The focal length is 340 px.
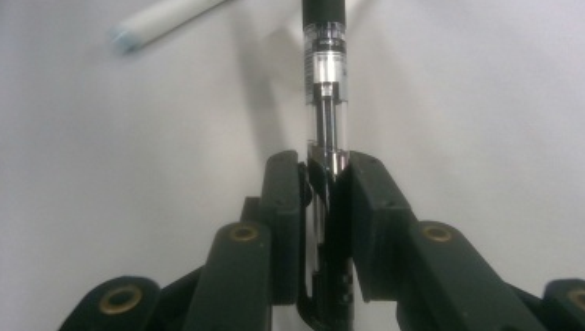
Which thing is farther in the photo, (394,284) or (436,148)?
(436,148)

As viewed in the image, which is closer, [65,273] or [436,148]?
[65,273]

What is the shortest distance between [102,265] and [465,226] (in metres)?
0.130

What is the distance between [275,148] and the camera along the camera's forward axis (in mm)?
138

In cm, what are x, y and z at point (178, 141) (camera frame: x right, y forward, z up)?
(-4.6, 13.7, 1.0)

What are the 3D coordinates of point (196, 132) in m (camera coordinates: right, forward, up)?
(-0.039, 0.139, 0.014)

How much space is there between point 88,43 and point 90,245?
9.8cm

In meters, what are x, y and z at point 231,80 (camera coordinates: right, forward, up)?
(-0.027, 0.151, 0.038)

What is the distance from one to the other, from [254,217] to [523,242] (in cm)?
10.5

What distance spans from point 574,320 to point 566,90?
0.480 ft

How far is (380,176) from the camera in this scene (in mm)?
86

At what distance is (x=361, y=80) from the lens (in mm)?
154

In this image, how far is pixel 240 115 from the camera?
0.143m

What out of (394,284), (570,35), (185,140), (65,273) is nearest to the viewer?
(394,284)

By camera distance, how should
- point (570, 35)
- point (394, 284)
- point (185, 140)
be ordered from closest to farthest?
point (394, 284)
point (185, 140)
point (570, 35)

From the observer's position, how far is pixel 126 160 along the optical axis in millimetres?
133

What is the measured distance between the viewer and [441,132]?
0.144 metres

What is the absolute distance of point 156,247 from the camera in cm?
11.9

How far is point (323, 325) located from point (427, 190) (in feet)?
0.231

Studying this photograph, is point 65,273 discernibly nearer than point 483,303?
No

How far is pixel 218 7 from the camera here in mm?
170

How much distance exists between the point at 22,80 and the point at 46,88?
0.012m

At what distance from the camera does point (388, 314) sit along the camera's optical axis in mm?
92
